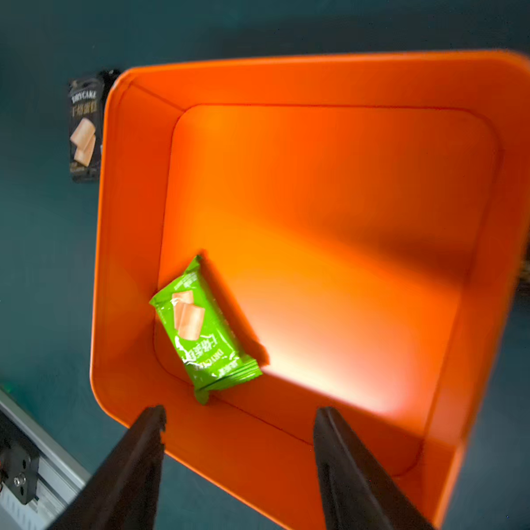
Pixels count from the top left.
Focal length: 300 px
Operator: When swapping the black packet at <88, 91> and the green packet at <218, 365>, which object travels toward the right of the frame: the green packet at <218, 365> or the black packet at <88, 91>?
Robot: the black packet
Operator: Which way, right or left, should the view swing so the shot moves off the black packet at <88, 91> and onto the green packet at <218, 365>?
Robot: right
